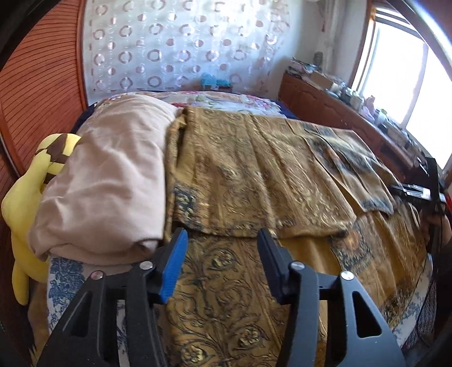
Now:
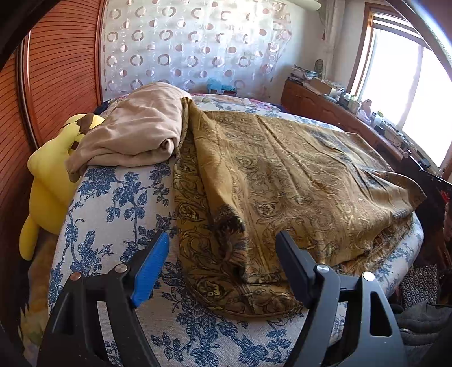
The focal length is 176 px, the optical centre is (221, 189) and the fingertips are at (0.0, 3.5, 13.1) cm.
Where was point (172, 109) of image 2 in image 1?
[148, 152]
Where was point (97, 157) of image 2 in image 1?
[57, 248]
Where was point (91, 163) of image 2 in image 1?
[53, 252]
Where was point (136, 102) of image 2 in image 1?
[101, 135]
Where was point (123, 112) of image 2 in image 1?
[83, 156]
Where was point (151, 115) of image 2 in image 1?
[115, 176]
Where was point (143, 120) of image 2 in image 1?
[103, 188]
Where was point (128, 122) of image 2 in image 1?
[84, 191]
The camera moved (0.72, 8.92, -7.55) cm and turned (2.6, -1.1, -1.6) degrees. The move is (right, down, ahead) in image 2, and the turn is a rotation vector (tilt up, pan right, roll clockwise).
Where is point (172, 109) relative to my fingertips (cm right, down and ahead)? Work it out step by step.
Same point in image 1: (148, 152)
Lens distortion: too large to triangulate
Depth ≈ 23.3 cm
Right of the camera ≈ -7.3 cm
Down from the camera ≈ -11.9 cm
Offset = (right, down, depth) - fingertips = (-7.3, -11.9, 23.3) - (0.0, 3.5, 13.1) = (-7.3, -15.4, 10.2) cm
Would closing now pinch that exact spot? no
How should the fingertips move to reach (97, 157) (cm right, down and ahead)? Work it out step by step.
Same point in image 1: (57, 248)
Lens distortion: too large to triangulate
Depth ≈ 16.9 cm
Right of the camera ≈ -14.9 cm
Down from the camera ≈ -3.8 cm
Offset = (right, down, depth) - fingertips = (-14.9, -3.8, 16.9) - (0.0, 3.5, 13.1) = (-14.9, -7.3, 3.8) cm
Would closing now pinch that exact spot? no
